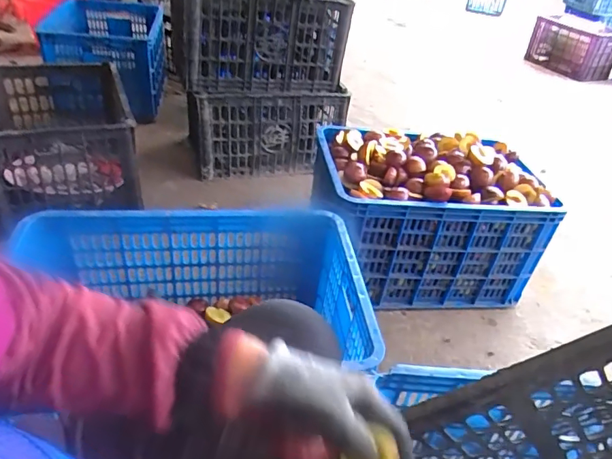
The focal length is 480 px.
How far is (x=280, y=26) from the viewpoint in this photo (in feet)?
4.210

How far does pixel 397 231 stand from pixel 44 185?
873mm

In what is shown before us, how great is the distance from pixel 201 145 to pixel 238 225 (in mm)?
704

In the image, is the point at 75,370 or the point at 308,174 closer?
the point at 75,370

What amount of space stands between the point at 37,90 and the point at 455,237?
4.095 feet

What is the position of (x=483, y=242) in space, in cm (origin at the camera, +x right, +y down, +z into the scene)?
(36.8, 2.6, 97.8)

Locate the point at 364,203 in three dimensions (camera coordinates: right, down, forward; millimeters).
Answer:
(117, -51, 956)

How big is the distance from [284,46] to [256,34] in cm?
8.3

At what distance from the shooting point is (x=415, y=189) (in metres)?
1.053

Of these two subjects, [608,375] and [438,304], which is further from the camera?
[438,304]

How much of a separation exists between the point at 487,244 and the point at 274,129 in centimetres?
80.2

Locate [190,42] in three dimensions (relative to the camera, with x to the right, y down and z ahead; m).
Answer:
(-0.332, -0.543, 1.434)

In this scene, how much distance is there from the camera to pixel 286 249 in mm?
936

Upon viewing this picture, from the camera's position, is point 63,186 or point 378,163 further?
point 63,186

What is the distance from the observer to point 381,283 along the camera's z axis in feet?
3.692

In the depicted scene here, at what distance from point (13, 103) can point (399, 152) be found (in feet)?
3.749

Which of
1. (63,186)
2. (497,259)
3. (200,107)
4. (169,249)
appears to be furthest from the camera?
(200,107)

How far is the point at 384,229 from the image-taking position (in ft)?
3.315

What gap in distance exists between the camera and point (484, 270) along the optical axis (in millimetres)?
1032

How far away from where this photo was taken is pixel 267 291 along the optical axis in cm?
100.8

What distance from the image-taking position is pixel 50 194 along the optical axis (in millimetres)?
1263

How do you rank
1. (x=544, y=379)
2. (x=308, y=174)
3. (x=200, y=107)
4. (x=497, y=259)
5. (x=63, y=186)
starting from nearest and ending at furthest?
(x=544, y=379)
(x=497, y=259)
(x=63, y=186)
(x=200, y=107)
(x=308, y=174)

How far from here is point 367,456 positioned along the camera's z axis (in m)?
0.344
